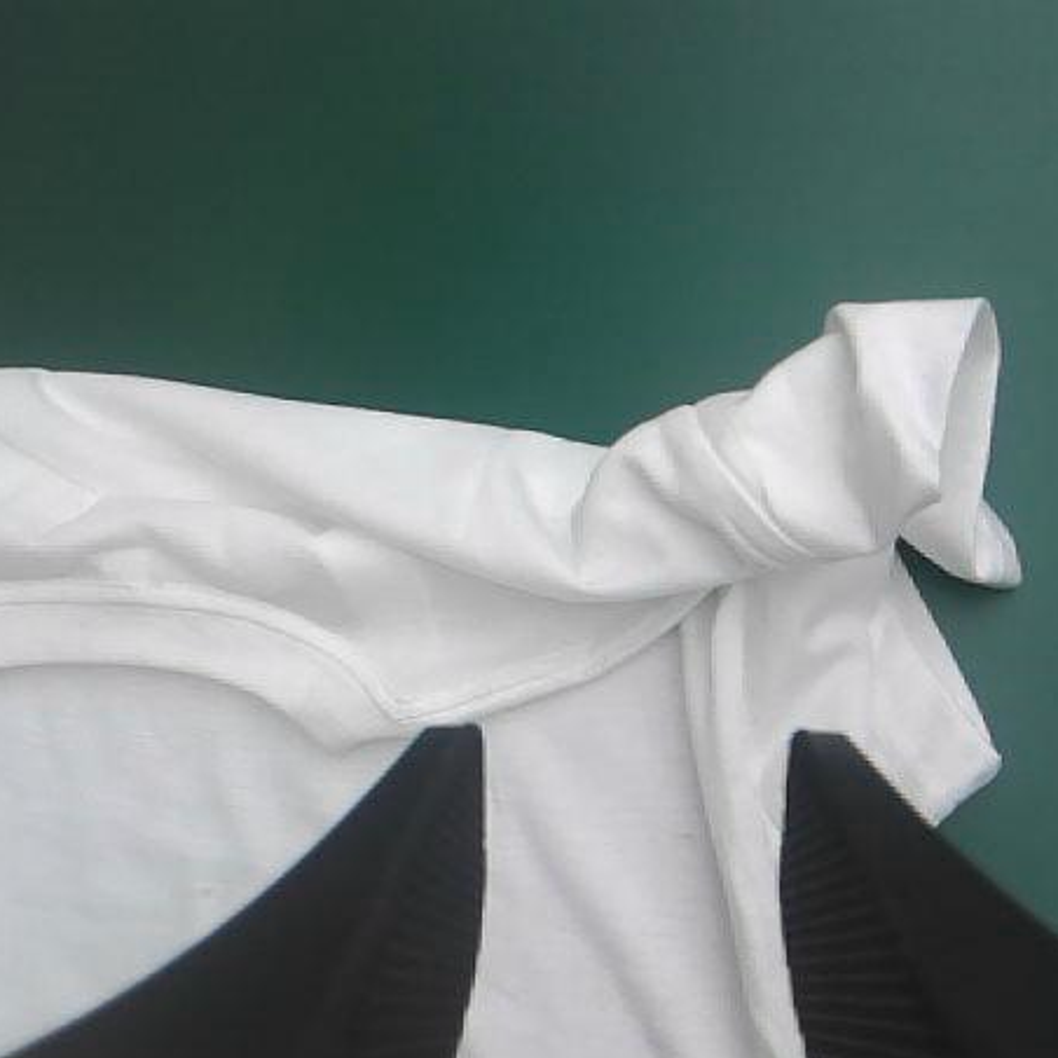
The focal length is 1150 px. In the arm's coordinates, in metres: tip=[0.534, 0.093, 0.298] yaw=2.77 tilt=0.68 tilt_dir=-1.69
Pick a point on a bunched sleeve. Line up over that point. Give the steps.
Bunched sleeve: pixel (857, 448)
Where the gripper would land: (766, 841)
Offset right in the picture ~ 0.027 m
Offset up in the picture ~ 0.088 m
Picture right, in the arm's axes = (cos(yaw), sin(yaw)) = (cos(2.77), sin(2.77)) = (-0.932, 0.363)
Picture up, in the arm's axes = (-sin(yaw), cos(yaw)) = (-0.363, -0.932)
Move = offset right * picture right + offset up * picture up = 0.027 * (-0.932, 0.363) + 0.088 * (-0.363, -0.932) = (-0.057, -0.072) m
New position = tip + move = (0.534, 0.093) + (-0.057, -0.072) = (0.477, 0.021) m
Distance to move = sqrt((-0.057)**2 + (-0.072)**2) = 0.092 m
Lined up to begin with (within 0.02 m)? 0.092 >= 0.02, so no
